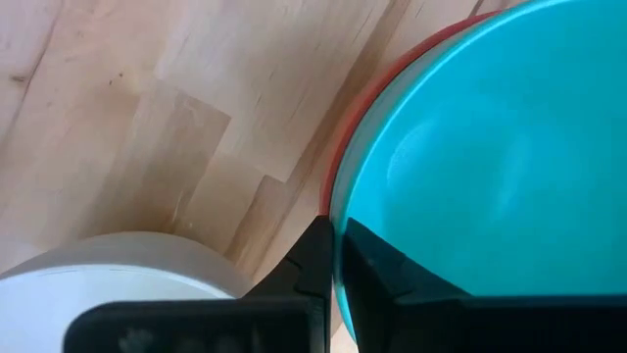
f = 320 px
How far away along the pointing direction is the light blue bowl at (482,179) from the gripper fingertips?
about 3.8 centimetres

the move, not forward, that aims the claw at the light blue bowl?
right by 6.7 centimetres and up by 0.3 centimetres

